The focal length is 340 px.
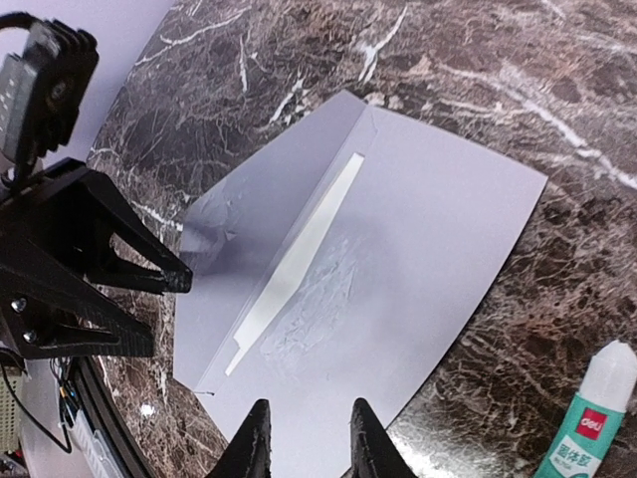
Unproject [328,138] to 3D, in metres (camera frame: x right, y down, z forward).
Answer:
(0.012, -0.061, 0.201)

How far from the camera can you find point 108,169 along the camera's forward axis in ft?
1.310

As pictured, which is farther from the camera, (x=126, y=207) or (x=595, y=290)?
(x=126, y=207)

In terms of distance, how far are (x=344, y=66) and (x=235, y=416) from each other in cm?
23.8

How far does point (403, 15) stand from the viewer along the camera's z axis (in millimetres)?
192

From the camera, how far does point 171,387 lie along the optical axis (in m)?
0.230

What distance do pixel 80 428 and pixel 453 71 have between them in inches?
19.97

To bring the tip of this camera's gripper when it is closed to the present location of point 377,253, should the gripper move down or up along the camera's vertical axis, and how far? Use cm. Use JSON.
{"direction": "up", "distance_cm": 4.5}

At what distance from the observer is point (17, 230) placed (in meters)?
0.107

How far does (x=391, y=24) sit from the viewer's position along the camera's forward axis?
196 millimetres

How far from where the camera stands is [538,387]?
0.110 meters

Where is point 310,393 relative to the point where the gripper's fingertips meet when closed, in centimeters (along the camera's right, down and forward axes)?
(0.0, 2.8, 7.2)

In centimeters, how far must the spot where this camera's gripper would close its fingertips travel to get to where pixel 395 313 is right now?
7.4

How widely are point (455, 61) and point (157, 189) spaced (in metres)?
0.272

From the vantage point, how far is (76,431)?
313 millimetres

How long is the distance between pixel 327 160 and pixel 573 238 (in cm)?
13.8

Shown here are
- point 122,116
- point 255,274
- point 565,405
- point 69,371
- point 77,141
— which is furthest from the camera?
point 77,141

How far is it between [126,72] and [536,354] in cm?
65.0

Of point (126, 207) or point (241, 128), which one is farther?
point (241, 128)

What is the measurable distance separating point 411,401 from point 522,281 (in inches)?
2.87

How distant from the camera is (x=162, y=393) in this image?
23.5 centimetres

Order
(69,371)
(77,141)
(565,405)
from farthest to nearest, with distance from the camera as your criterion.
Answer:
(77,141) → (69,371) → (565,405)

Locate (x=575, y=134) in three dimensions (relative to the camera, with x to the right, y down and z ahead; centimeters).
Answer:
(12.6, -4.9, 12.2)

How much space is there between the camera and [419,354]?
5.58 inches

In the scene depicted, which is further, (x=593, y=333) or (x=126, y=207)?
(x=126, y=207)

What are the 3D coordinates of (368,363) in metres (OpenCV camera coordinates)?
(0.028, 0.059, 0.153)

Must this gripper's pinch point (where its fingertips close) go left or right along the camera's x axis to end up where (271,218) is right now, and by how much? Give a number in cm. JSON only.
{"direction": "left", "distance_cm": 2.4}
